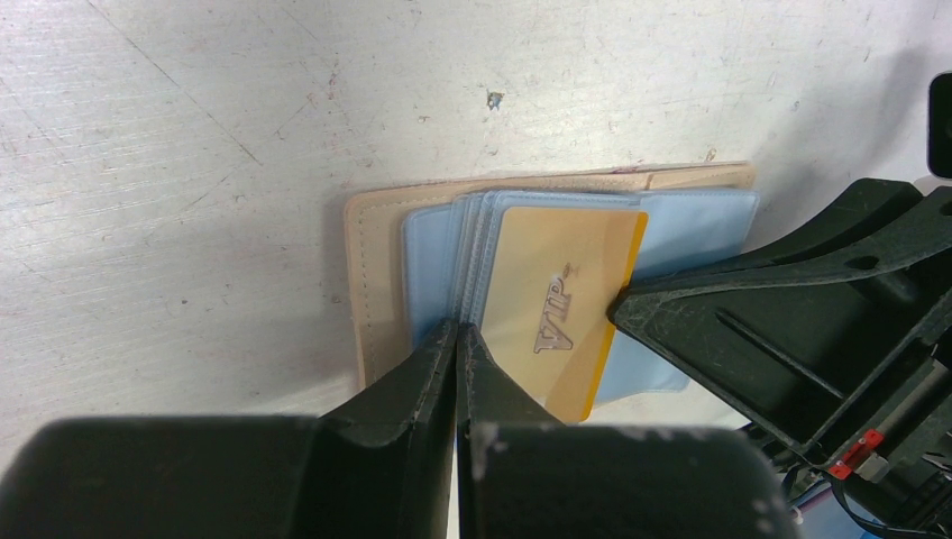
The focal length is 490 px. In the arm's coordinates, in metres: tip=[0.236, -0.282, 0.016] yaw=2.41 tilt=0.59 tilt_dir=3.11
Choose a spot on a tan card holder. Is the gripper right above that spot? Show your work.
Tan card holder: at (377, 281)
Going straight down, the gripper lands at: (445, 316)
Error right in the picture ≈ -0.020 m
Error up in the picture ≈ 0.018 m
Picture right, in the arm's axes = (cos(yaw), sin(yaw)) = (cos(2.41), sin(2.41)) = (-0.744, 0.668)
Picture up, in the arm's axes = (-sin(yaw), cos(yaw)) = (-0.668, -0.744)
Move = error right × picture right + error up × picture up = -0.020 × (-0.744, 0.668) + 0.018 × (-0.668, -0.744) = (0.003, -0.027) m
Target = tip + move = (0.236, -0.282) + (0.003, -0.027) = (0.239, -0.309) m
Distance to move = √(0.003² + (-0.027)²) = 0.027 m
Lined up (within 0.02 m)? 0.027 ≥ 0.02, so no
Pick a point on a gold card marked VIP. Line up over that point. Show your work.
Gold card marked VIP: at (561, 303)
Going straight down, the gripper lands at: (445, 316)
Error right in the picture ≈ 0.040 m
Error up in the picture ≈ -0.001 m
Picture right, in the arm's axes = (cos(yaw), sin(yaw)) = (cos(2.41), sin(2.41)) = (-0.744, 0.668)
Picture up, in the arm's axes = (-sin(yaw), cos(yaw)) = (-0.668, -0.744)
Move = error right × picture right + error up × picture up = 0.040 × (-0.744, 0.668) + (-0.001) × (-0.668, -0.744) = (-0.029, 0.027) m
Target = tip + move = (0.236, -0.282) + (-0.029, 0.027) = (0.207, -0.255) m
Distance to move = √((-0.029)² + 0.027²) = 0.040 m
Already lined up (within 0.02 m)? 0.040 ≥ 0.02, so no
